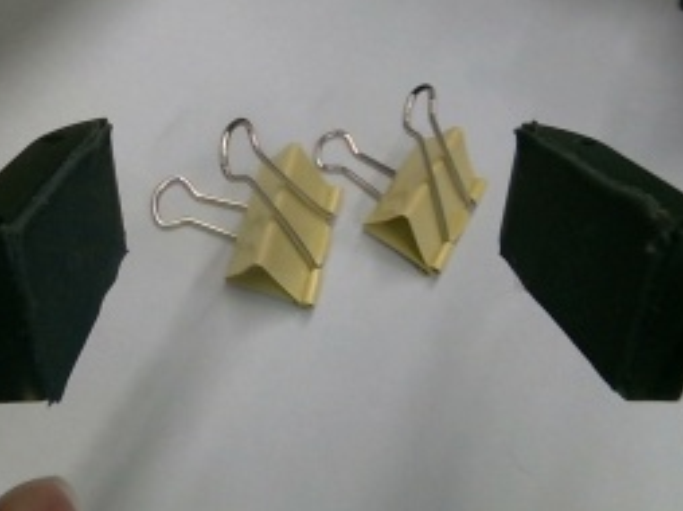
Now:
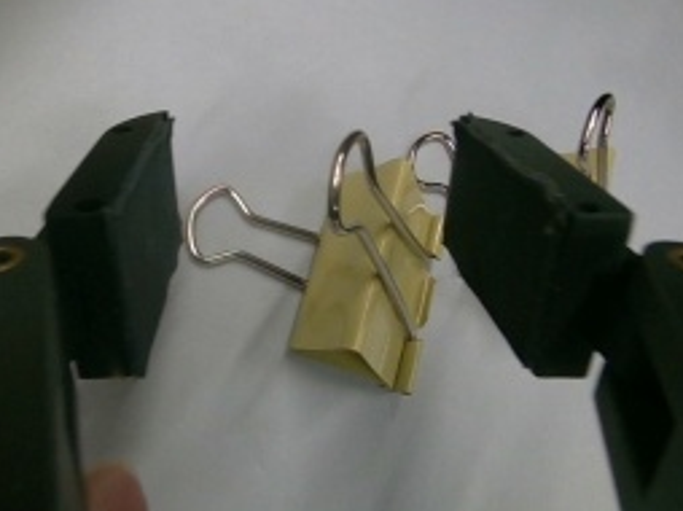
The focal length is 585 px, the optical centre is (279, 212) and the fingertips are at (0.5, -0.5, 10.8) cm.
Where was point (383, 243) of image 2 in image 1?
[279, 198]
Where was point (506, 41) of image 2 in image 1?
[396, 62]
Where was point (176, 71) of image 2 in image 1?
[142, 103]
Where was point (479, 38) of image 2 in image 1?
[374, 62]
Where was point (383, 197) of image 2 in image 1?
[275, 168]
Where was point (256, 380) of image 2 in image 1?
[205, 304]
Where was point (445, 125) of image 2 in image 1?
[346, 125]
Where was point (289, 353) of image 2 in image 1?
[226, 285]
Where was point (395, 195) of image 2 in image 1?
[288, 168]
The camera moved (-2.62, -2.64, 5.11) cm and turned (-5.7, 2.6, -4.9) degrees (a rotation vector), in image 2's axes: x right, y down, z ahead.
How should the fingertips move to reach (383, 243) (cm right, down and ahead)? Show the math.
Same point in image 1: (279, 198)
Lens distortion: small
With the camera's turn undone = (279, 198) rotated by (5.7, -2.6, 4.9) degrees = (256, 138)
Parallax in x = 256 - 383 = -127 px
Pixels from centre = 256 - 279 = -23 px
Depth = (focal length × move right - pixels from centre × move ahead) / parallax = (585 × (-2.62) - (-23) × 5.11) / (-127) = (-1532.7 - (-117.53)) / (-127) = -1415.17 / (-127) = 11.1 cm
Right of the camera = (x - centre x) × depth / focal length = (383 - 279) × 11.1 / 585 = 2.0 cm
Down from the camera = (y - centre y) × depth / focal length = (243 - 212) × 11.1 / 585 = 0.6 cm
Offset = (right, down, depth) - fingertips = (2.0, 0.6, 11.1) - (0.5, -0.5, 10.8) = (1.5, 1.1, 0.3) cm
Between the fingers? maybe
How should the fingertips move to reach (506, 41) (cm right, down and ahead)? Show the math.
Same point in image 1: (396, 62)
Lens distortion: small
With the camera's turn undone = (396, 62) rotated by (5.7, -2.6, 4.9) degrees = (387, 10)
Parallax in x = 387 - 506 = -119 px
Pixels from centre = 387 - 279 = 108 px
Depth = (focal length × move right - pixels from centre × move ahead) / parallax = (585 × (-2.62) - 108 × 5.11) / (-119) = (-1532.7 - 551.88) / (-119) = -2084.58 / (-119) = 17.5 cm
Right of the camera = (x - centre x) × depth / focal length = (506 - 279) × 17.5 / 585 = 6.8 cm
Down from the camera = (y - centre y) × depth / focal length = (41 - 212) × 17.5 / 585 = -5.1 cm
Offset = (right, down, depth) - fingertips = (6.8, -5.1, 17.5) - (0.5, -0.5, 10.8) = (6.3, -4.6, 6.7) cm
Between the fingers? no
